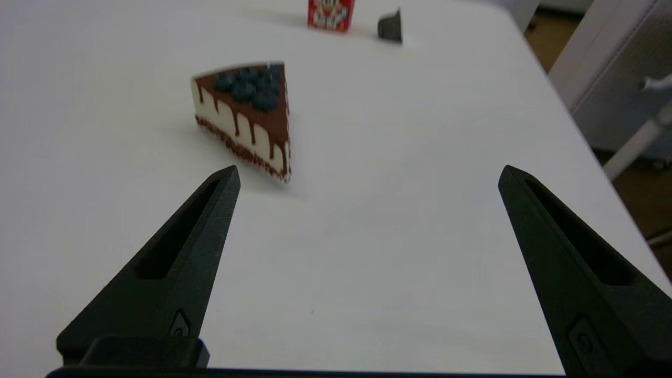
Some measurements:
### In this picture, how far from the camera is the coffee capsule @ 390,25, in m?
0.424

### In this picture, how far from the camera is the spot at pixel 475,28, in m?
0.520

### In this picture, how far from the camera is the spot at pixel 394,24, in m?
0.422

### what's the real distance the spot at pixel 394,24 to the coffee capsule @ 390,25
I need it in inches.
0.2

